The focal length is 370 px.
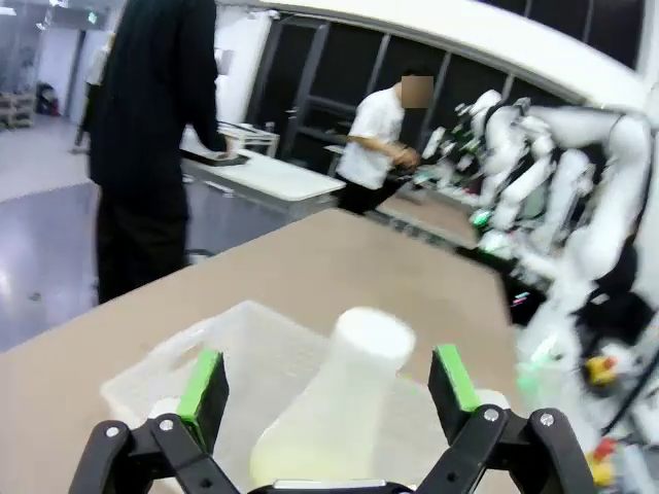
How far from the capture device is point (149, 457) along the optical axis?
0.277 feet

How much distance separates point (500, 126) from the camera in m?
0.895

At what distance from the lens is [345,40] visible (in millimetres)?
4623

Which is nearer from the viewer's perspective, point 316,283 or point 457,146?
point 316,283

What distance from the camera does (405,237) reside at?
3.817 ft

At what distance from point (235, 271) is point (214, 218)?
9.507 ft

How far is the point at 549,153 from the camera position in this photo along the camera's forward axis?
1.753m

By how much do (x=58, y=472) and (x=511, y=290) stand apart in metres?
3.084

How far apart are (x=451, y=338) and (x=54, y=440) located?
618 millimetres

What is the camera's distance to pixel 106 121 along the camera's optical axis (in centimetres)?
99.9

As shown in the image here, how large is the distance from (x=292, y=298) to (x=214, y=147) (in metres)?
0.866

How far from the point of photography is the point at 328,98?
193.74 inches

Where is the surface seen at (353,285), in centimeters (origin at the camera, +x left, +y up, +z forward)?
(-5.0, -6.1, 72.1)

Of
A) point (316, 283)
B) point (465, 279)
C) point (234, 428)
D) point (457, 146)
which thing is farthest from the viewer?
point (465, 279)

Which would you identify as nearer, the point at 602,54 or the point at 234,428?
the point at 234,428

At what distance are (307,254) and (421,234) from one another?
1.407 metres

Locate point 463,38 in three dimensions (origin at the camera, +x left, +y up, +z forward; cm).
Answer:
(-163.3, 259.7, 375.3)

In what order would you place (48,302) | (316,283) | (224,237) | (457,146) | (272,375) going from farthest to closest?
(224,237), (48,302), (457,146), (316,283), (272,375)

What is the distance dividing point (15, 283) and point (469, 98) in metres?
4.892

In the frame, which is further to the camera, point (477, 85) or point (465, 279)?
point (477, 85)

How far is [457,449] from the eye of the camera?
0.274 feet

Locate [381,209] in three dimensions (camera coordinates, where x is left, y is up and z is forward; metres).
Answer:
(-0.300, 0.253, 2.074)

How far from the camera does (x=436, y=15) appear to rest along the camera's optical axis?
377.2 centimetres
